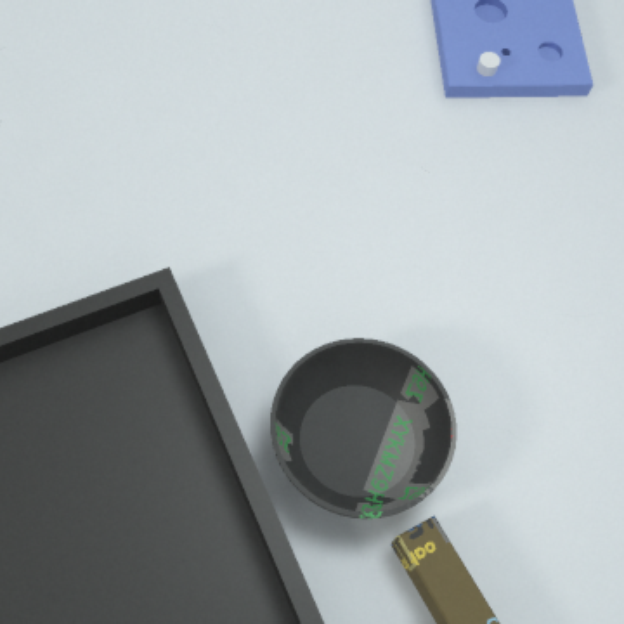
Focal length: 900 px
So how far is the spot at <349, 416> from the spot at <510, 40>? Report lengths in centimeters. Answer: 22
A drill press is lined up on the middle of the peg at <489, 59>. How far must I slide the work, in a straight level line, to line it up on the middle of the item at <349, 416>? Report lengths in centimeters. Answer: 20
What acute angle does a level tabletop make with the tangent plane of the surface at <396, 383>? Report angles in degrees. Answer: 50
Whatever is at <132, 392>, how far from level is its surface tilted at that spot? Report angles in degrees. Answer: 0
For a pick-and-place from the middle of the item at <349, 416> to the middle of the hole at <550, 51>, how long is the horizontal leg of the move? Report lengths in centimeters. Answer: 23
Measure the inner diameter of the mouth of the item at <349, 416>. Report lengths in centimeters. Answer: 7
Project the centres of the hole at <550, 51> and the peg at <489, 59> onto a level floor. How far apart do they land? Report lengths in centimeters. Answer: 4
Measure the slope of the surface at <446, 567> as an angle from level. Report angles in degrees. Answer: 0
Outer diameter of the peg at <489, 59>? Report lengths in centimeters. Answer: 1
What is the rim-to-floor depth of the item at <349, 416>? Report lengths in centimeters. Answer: 2
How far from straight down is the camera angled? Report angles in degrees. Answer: 26
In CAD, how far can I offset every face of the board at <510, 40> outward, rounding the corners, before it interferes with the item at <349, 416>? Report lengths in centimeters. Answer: 15
